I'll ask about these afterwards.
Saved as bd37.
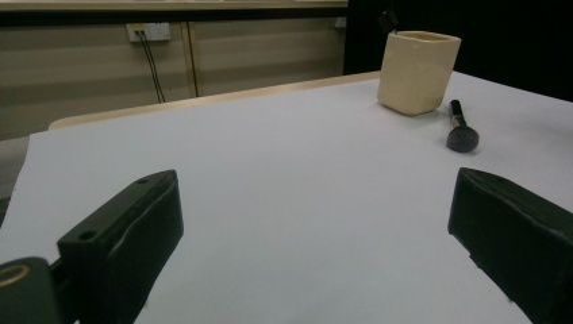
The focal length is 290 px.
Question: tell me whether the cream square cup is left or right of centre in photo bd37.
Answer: Right

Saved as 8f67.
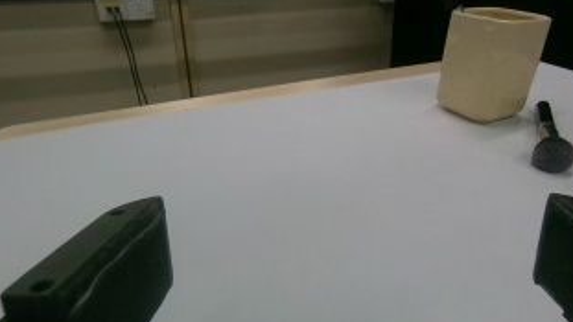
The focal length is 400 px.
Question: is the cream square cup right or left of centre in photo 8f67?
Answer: Right

